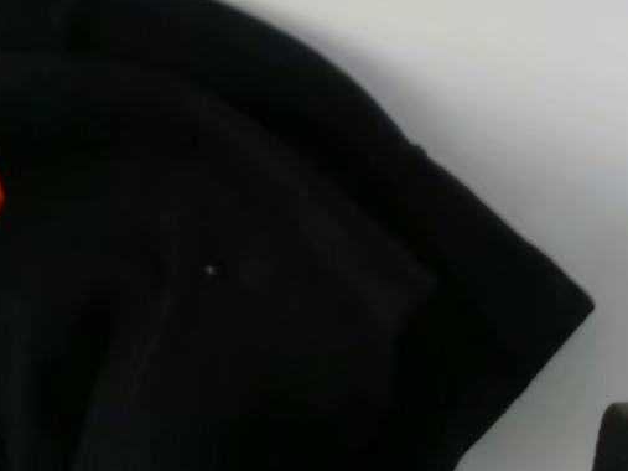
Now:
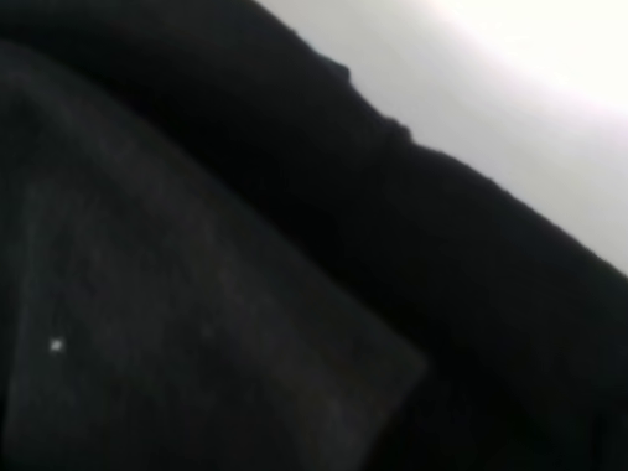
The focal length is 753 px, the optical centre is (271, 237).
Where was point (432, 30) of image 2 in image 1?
[442, 103]
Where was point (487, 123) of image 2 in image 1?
[471, 161]
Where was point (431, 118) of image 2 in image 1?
[437, 155]
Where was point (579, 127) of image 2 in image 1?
[525, 168]
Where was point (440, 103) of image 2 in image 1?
[443, 147]
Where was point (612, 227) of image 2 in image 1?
[544, 232]
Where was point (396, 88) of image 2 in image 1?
[418, 135]
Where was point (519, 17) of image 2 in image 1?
[493, 101]
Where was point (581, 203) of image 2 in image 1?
[525, 216]
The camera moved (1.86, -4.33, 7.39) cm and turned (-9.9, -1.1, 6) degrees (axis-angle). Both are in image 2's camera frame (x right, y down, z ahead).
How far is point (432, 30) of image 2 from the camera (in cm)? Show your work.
In image 1: (442, 103)
Lens distortion: small
With the camera's turn undone = (442, 103) rotated by (9.9, 1.1, -6) degrees = (443, -57)
Shift in y = -57 − 30 = -87 px
Pixels from centre = -57 − 237 = -294 px
Depth = (focal length × move down − pixels from centre × move ahead) / shift = (753 × (-4.33) − (-294) × 7.39) / (-87) = (-3260.49 − (-2172.66)) / (-87) = -1087.83 / (-87) = 12.5 cm
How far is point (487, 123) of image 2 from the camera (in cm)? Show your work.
In image 1: (471, 161)
Lens distortion: small
With the camera's turn undone = (471, 161) rotated by (9.9, 1.1, -6) degrees = (478, 3)
Shift in y = 3 − 123 = -120 px
Pixels from centre = 3 − 237 = -234 px
Depth = (focal length × move down − pixels from centre × move ahead) / shift = (753 × (-4.33) − (-234) × 7.39) / (-120) = (-3260.49 − (-1729.26)) / (-120) = -1531.23 / (-120) = 12.8 cm
